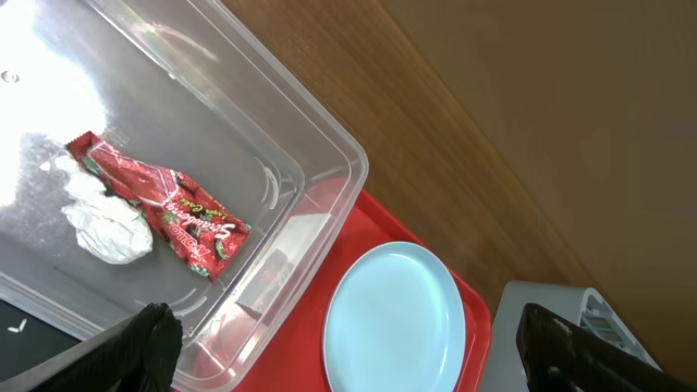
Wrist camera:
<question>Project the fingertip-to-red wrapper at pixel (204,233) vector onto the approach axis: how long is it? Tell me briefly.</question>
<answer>About 16.2 cm along the axis.</answer>
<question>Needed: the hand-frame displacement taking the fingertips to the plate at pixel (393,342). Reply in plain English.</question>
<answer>Roughly 4.7 cm to the right, 22.8 cm down and 19.5 cm forward.</answer>
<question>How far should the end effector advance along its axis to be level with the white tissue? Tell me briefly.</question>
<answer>Still 12.2 cm.</answer>
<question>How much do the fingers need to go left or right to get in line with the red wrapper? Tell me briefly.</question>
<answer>11.2 cm to the left or so.</answer>
